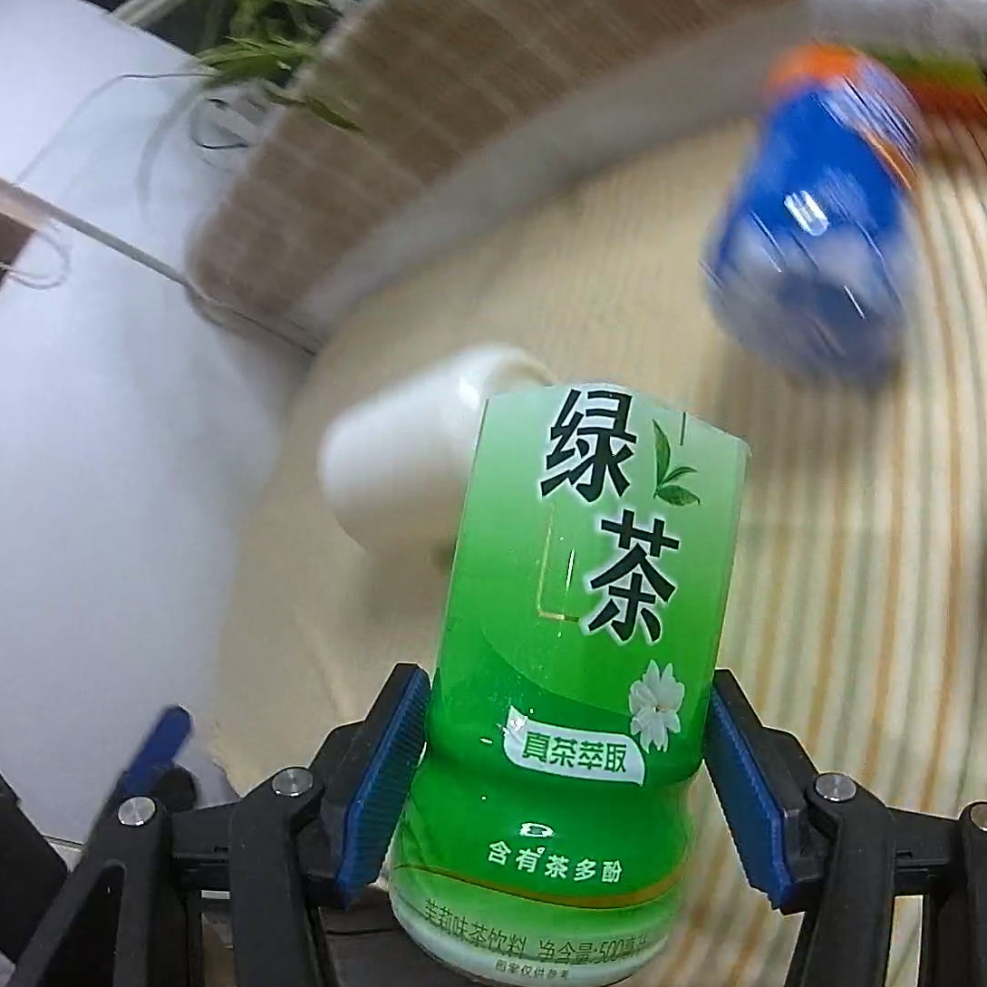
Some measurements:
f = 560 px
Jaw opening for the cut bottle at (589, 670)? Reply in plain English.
From the image, the width of the cut bottle at (589, 670) is estimated at 0.049 m.
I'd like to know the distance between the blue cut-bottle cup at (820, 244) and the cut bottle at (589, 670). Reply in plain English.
From the blue cut-bottle cup at (820, 244) to the cut bottle at (589, 670) it is 0.117 m.
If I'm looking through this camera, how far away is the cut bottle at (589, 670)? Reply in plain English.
The distance from the camera to the cut bottle at (589, 670) is 0.086 m.
